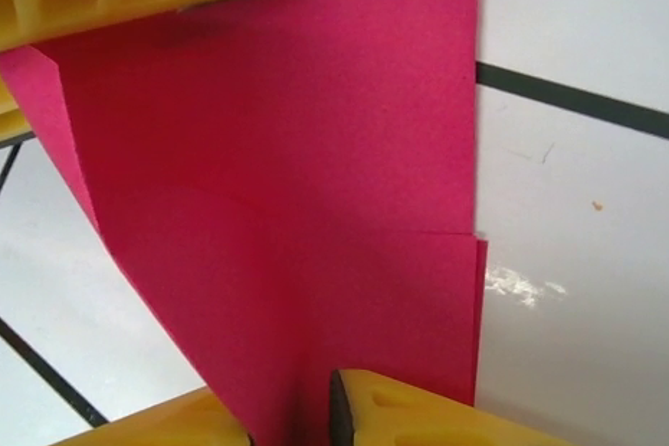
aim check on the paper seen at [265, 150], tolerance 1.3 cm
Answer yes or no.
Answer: No.
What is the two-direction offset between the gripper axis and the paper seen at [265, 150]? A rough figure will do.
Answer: 1 cm to the left, 3 cm up.
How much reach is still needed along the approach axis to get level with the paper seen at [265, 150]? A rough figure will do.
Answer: Around 3 cm.
